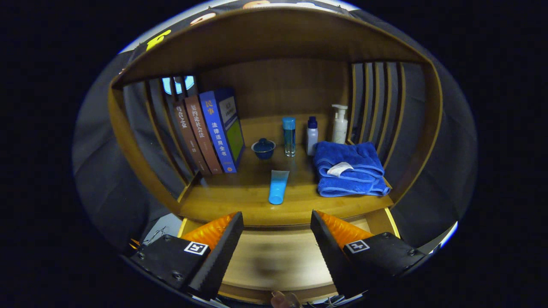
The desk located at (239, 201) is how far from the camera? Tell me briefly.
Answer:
The depth is 303mm.
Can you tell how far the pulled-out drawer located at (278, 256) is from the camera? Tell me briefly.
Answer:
I'd say 262mm.
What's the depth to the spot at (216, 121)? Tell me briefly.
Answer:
The depth is 299mm.
